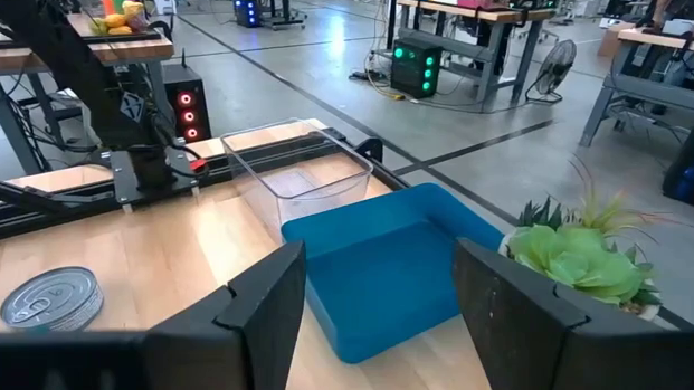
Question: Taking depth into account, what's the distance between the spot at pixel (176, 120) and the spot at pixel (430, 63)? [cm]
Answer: 229.8 centimeters

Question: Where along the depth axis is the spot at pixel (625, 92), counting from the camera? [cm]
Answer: 254.1 centimeters

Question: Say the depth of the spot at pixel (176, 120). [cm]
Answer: 231.9 centimeters

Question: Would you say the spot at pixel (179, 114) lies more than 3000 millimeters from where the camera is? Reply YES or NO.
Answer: NO

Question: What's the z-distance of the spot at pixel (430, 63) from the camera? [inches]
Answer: 133.5 inches

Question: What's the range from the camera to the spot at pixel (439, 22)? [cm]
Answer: 349.7 centimeters

